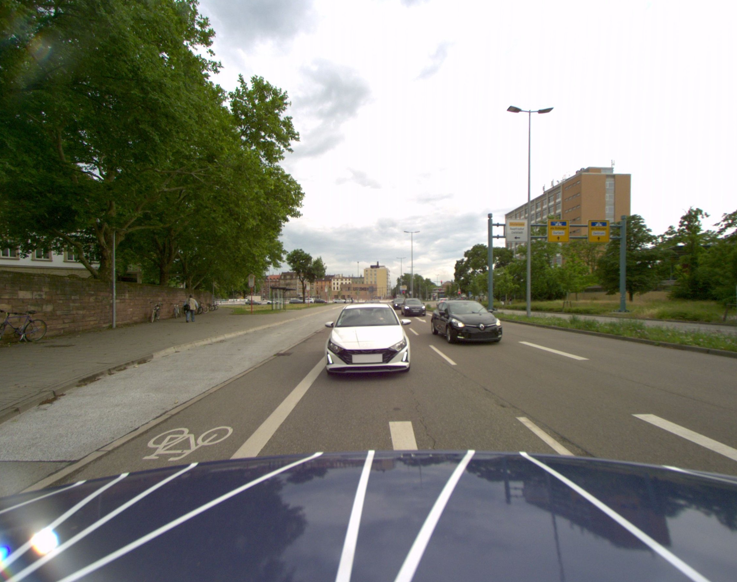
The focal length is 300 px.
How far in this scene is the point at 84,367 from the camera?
273 inches

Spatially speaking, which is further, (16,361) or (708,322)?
(708,322)

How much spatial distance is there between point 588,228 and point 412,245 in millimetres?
28111

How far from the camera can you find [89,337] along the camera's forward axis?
11.3 m

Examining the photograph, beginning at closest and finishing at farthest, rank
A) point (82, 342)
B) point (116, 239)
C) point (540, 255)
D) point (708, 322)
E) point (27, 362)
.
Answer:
point (27, 362), point (82, 342), point (116, 239), point (708, 322), point (540, 255)

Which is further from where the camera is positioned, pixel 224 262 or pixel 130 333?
pixel 224 262

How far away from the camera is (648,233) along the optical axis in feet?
116

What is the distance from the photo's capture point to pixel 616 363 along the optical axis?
6.82 m

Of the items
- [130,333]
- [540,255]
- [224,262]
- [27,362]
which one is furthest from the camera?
[540,255]

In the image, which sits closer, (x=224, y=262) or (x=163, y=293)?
(x=163, y=293)

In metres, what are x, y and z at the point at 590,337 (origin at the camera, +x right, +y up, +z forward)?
(8.06, -1.69, 10.55)

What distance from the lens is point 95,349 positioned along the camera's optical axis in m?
9.04

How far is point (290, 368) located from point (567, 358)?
282 inches

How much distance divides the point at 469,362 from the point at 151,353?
8882 millimetres

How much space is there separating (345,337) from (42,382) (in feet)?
19.6

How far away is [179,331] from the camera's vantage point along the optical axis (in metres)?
13.6

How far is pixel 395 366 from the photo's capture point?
5503 mm

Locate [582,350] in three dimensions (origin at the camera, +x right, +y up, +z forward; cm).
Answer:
(637, -176, 864)

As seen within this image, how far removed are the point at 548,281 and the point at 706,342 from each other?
48547mm

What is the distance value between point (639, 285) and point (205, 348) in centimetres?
4490

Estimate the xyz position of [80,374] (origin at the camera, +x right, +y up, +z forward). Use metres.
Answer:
(-6.21, -1.81, 6.39)

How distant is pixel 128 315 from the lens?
49.8ft

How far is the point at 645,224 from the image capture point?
34.7 m
